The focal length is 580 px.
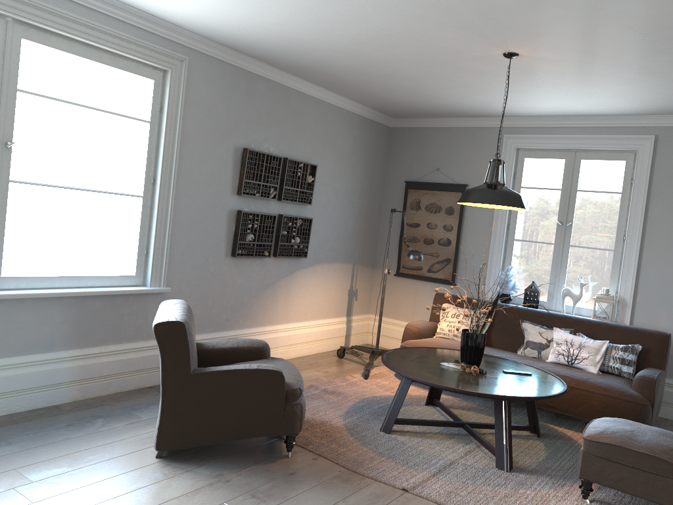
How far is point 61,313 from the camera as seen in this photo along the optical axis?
3922 mm

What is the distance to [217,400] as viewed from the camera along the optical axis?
329 centimetres

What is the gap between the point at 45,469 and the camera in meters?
3.00

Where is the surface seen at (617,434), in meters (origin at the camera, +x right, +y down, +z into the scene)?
(1.57, 1.03, 3.25)

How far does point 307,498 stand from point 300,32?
9.98ft

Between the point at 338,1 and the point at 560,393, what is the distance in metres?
2.83

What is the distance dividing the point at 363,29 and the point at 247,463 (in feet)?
9.36

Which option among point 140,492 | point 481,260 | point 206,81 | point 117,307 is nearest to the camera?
point 140,492

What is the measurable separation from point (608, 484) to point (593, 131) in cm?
368

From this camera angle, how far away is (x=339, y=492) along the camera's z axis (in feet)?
10.2

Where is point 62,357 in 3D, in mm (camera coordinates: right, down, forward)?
(-1852, 733, 3934)

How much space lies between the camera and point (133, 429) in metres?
3.65

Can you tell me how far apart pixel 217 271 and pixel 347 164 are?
83.5 inches

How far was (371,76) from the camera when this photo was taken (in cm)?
514

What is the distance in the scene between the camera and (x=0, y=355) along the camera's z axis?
143 inches

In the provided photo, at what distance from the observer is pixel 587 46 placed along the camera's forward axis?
377 cm

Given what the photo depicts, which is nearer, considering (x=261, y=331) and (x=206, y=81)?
(x=206, y=81)

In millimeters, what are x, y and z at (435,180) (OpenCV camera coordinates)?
(1139, -785, 6714)

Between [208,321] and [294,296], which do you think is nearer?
[208,321]

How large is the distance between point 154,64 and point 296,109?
1.65 meters

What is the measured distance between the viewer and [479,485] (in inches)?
133

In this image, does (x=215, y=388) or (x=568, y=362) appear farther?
(x=568, y=362)

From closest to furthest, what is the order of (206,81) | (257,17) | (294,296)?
(257,17)
(206,81)
(294,296)
